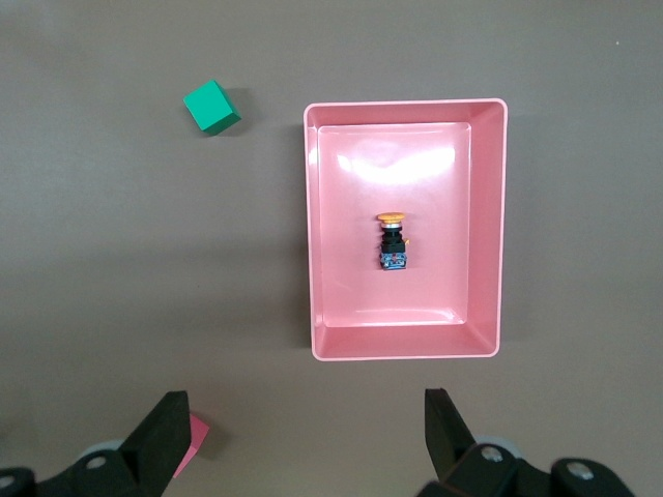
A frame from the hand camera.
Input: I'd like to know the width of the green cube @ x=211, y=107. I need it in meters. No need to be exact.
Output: My estimate is 0.06 m.
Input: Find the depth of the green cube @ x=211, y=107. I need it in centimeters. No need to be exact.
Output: Somewhere near 52 cm.
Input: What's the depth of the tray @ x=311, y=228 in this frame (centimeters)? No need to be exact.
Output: Roughly 51 cm.
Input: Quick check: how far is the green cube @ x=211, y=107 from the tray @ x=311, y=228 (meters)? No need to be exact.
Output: Just about 0.21 m.
